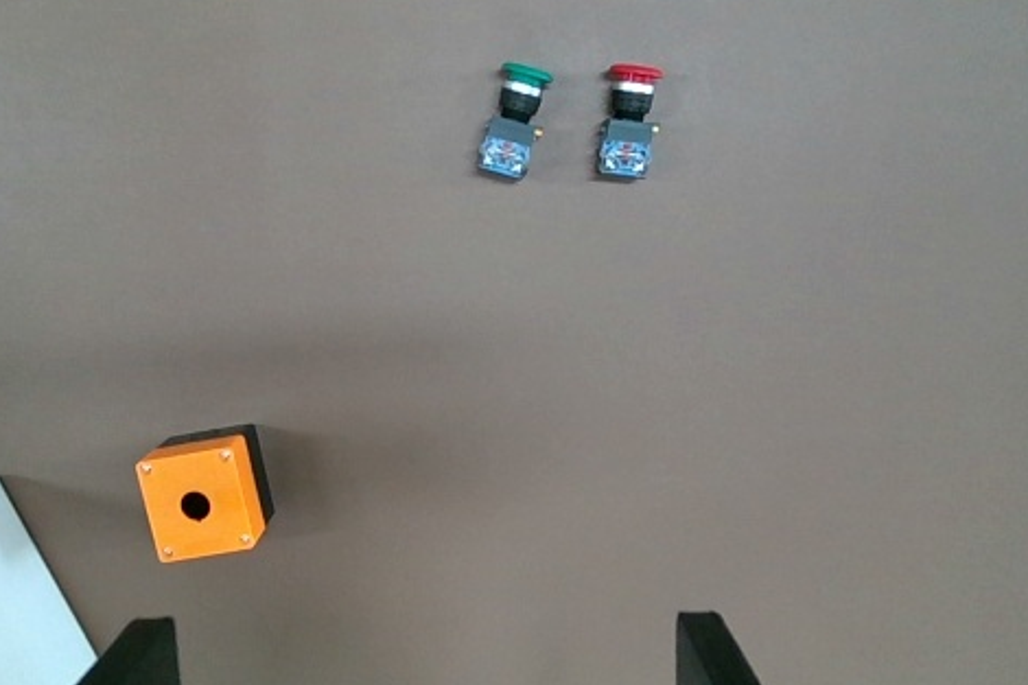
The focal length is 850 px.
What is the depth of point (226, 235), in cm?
64.2
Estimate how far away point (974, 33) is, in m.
0.616
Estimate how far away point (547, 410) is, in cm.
66.4
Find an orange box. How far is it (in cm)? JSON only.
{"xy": [204, 486], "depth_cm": 60.8}
